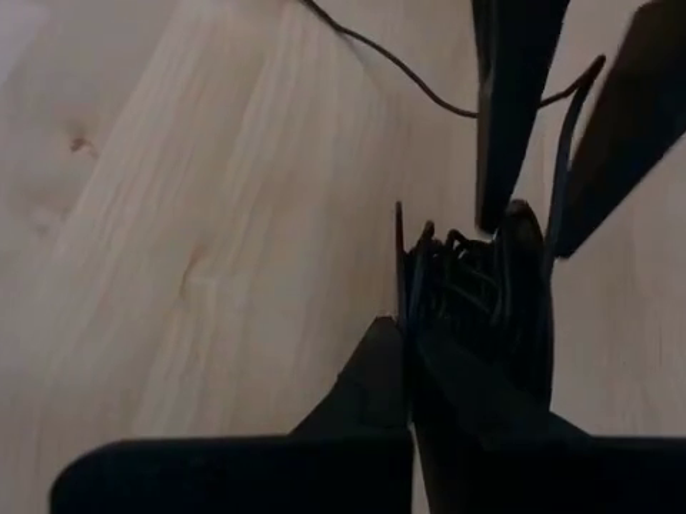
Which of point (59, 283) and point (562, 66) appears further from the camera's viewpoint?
point (562, 66)

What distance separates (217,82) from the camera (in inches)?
7.69

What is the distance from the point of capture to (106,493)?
0.037 metres

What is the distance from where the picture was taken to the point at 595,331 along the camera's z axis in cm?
17.7

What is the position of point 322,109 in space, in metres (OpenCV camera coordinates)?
(-0.009, -0.063, 0.198)

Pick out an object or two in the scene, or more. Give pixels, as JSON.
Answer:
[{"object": "coiled cord", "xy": [459, 279]}]

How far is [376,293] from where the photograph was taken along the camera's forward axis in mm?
171

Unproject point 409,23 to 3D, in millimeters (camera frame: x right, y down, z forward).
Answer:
(33, -115, 225)

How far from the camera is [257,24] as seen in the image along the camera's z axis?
211 mm

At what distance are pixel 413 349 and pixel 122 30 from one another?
7.47 inches

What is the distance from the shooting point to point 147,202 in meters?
0.171

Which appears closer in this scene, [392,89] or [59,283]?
[59,283]

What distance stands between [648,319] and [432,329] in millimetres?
137

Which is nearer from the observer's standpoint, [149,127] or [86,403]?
[86,403]

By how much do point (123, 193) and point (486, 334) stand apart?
0.135 m

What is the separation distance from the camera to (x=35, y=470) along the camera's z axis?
0.444ft

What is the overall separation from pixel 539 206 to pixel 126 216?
16.5 centimetres

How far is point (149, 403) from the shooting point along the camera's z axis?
14.6 centimetres
